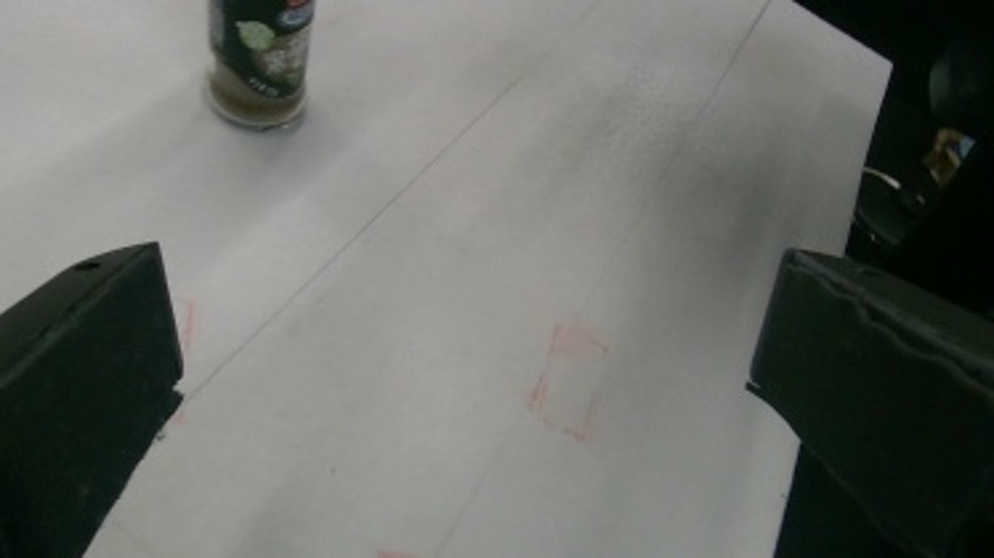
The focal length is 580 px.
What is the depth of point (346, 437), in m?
0.191
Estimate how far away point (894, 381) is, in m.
0.062
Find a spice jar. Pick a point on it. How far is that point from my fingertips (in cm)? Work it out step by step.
Where the fingertips would meet: pixel (456, 294), depth ≈ 10.8 cm
Spice jar: pixel (264, 59), depth ≈ 20.7 cm
Ahead = object depth - fingertip depth = 20.7 - 10.8 = 9.9 cm
Right of the fingertips ≈ -6.5 cm
Down from the fingertips ≈ -8.9 cm
Straight-line distance = √(ahead² + right² + down²) = √(9.9² + (-6.5)² + (-8.9)²) = 14.8 cm
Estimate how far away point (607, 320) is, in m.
0.247
